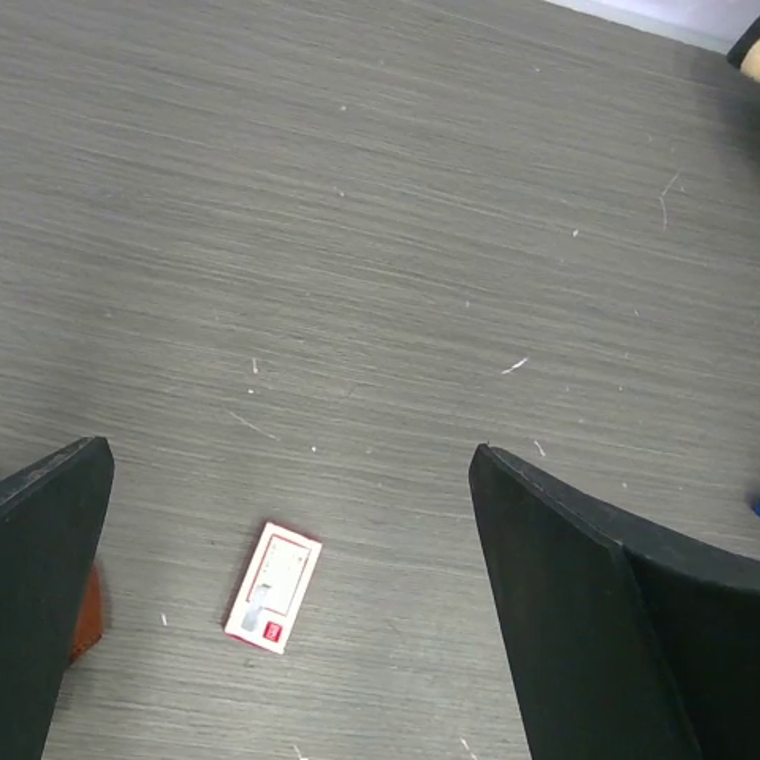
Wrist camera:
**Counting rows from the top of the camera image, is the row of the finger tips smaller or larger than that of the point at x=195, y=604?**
smaller

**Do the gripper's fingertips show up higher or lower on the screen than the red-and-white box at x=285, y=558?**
higher

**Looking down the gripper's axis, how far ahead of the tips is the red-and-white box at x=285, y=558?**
7.4 centimetres

